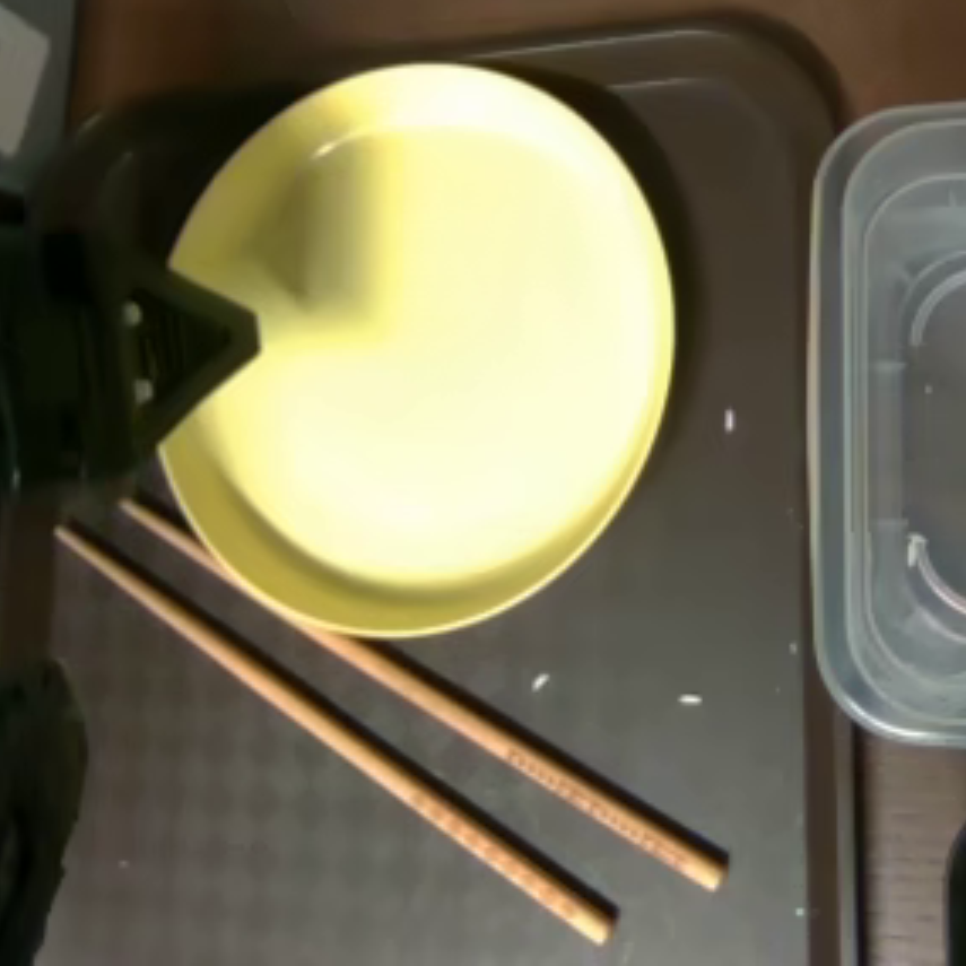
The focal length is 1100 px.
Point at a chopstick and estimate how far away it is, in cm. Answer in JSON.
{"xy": [435, 808], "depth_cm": 34.5}
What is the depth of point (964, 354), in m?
0.321
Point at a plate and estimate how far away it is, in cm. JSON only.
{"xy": [405, 469], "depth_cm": 36.7}
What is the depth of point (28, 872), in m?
0.088
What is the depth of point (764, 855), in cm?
31.7
